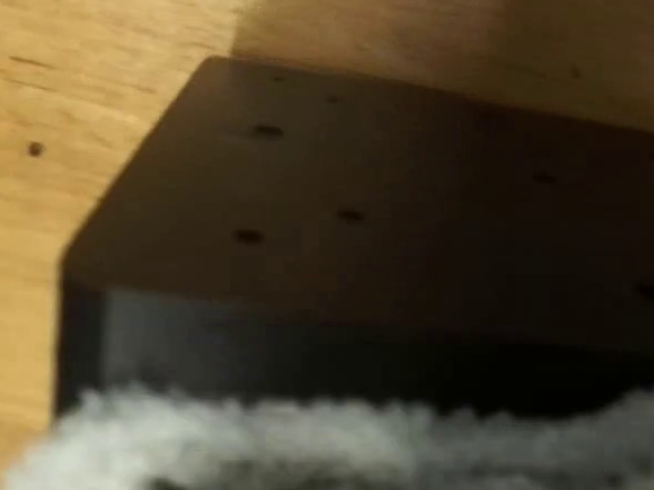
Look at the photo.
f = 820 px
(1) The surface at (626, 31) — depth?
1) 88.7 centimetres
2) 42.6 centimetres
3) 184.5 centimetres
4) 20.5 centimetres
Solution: 4
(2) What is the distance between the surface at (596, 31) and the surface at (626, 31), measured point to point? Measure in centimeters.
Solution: 0.8 centimetres.
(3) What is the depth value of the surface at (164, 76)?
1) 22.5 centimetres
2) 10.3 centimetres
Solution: 1
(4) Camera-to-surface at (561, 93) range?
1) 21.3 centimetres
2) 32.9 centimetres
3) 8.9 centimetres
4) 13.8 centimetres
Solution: 1
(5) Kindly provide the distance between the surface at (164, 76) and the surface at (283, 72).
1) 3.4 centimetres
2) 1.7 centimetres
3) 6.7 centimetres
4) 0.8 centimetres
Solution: 1
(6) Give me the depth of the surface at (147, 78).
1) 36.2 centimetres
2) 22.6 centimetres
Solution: 2
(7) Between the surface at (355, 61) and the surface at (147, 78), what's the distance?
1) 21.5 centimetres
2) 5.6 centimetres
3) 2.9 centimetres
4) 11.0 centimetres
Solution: 2
